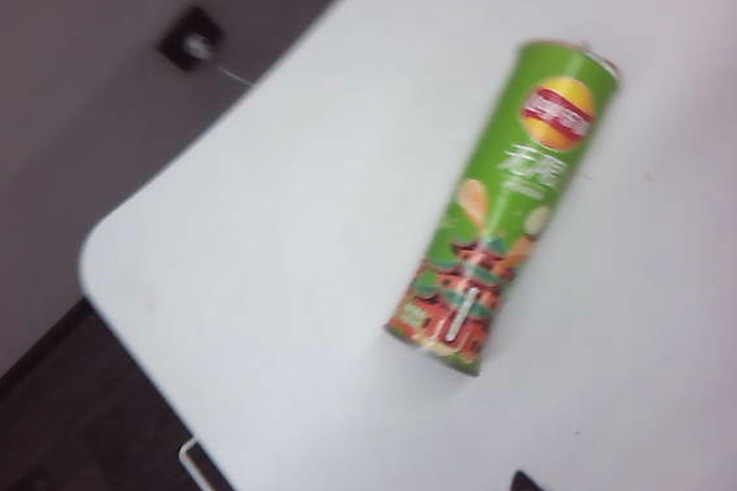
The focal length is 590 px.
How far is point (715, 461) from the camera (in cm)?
35.7
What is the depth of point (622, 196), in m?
0.393
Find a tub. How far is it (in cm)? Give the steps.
Pixel: (504, 204)
Edges: (428, 352), (579, 47)
Span in pixels = sqrt((579 - 428)^2 + (352 - 47)^2) = 340 px
True span ≈ 20.1 cm
Distance from the camera = focal length * true span / span in pixels = 590 * 20.1 / 340 = 34.9 cm
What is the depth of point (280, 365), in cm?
44.1
